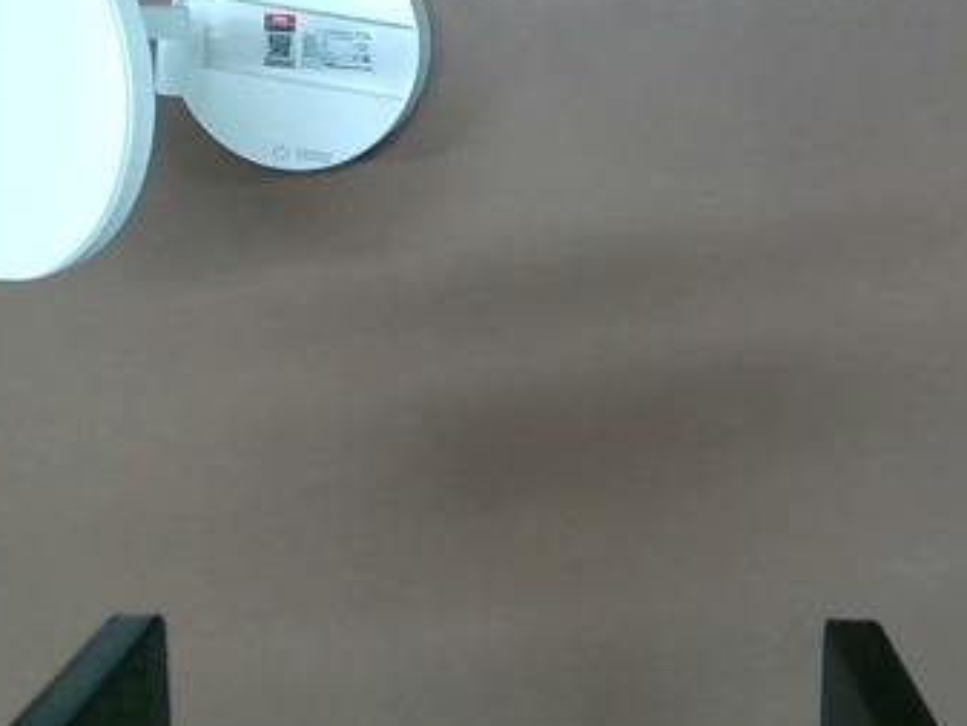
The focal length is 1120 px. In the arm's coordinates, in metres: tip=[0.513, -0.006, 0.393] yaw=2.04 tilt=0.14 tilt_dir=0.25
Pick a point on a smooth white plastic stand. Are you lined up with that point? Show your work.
Smooth white plastic stand: at (7, 61)
Where the gripper would land: (571, 169)
Error right in the image ≈ -0.148 m
Error up in the image ≈ 0.076 m
Image right, in the arm's axes = (cos(yaw), sin(yaw)) = (cos(2.04), sin(2.04)) = (-0.452, 0.892)
Image up, in the arm's axes = (-sin(yaw), cos(yaw)) = (-0.892, -0.452)
Move = error right × image right + error up × image up = -0.148 × (-0.452, 0.892) + 0.076 × (-0.892, -0.452) = (-0.001, -0.166) m
Goal = tip + move = (0.513, -0.006) + (-0.001, -0.166) = (0.512, -0.172) m
Distance to move = √((-0.001)² + (-0.166)²) = 0.166 m
Lined up (within 0.02 m)? 0.166 ≥ 0.02, so no
